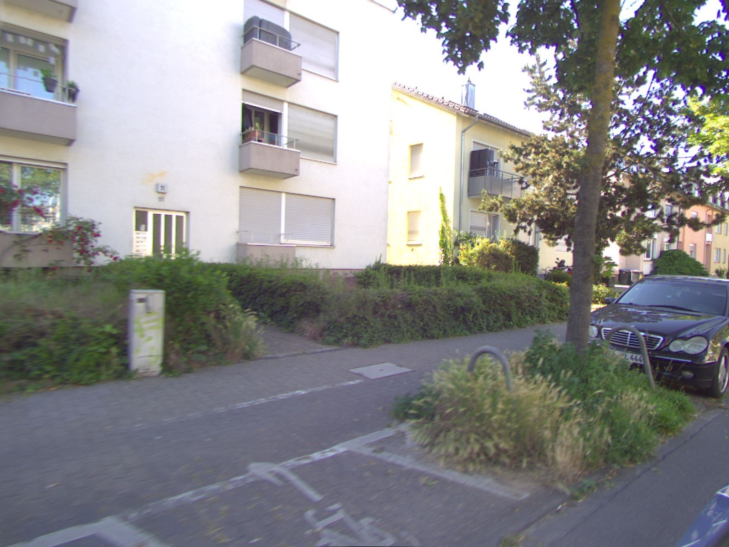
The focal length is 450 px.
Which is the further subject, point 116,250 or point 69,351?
point 116,250

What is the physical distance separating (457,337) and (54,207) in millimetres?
10079

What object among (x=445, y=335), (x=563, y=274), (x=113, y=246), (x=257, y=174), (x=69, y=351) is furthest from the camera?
(x=563, y=274)

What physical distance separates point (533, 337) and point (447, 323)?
1.68m

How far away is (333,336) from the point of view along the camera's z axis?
24.1 ft

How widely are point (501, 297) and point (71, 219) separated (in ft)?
31.0

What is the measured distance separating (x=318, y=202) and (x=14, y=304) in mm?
10902

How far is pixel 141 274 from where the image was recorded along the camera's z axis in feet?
17.6

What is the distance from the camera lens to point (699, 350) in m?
5.39

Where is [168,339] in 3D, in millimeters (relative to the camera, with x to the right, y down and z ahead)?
(-2411, 788, 5617)

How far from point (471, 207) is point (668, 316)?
50.4ft

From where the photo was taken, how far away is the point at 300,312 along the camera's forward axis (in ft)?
27.0

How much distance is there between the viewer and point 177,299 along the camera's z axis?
5.61 m

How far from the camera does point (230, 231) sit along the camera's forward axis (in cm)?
1353

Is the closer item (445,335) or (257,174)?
(445,335)

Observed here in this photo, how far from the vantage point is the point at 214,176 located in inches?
516

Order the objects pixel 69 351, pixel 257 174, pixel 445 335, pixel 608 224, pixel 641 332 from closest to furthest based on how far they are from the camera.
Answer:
pixel 69 351
pixel 641 332
pixel 445 335
pixel 257 174
pixel 608 224

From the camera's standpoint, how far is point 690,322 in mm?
5606

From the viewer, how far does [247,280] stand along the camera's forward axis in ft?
32.4

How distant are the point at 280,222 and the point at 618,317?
1079cm

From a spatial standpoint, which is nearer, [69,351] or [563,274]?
[69,351]

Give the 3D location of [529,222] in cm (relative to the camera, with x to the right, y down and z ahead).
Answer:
(711, -211, 1937)

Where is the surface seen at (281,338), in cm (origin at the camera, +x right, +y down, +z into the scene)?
(-135, 103, 742)
